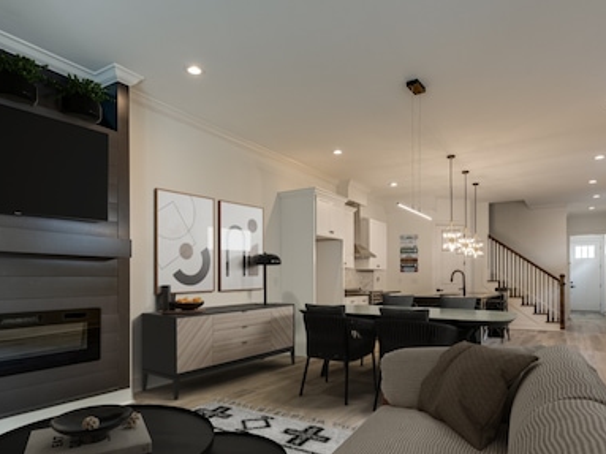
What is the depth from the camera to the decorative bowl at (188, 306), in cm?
416.0
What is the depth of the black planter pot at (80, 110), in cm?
328.3
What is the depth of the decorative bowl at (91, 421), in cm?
156.8
